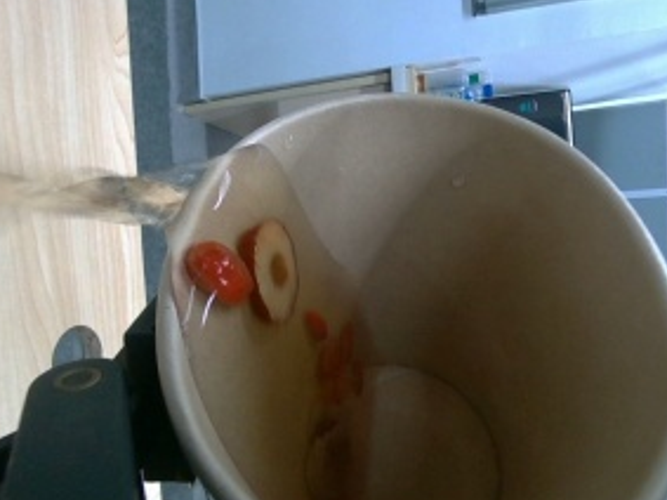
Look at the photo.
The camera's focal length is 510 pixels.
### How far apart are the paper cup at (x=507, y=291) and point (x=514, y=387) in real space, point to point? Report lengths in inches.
0.9

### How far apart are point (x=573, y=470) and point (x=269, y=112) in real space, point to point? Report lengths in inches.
65.8

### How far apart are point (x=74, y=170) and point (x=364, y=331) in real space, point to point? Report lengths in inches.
13.1

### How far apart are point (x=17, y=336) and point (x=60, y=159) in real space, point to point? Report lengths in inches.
5.2

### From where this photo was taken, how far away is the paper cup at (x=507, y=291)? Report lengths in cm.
11.4

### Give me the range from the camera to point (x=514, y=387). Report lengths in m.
0.119

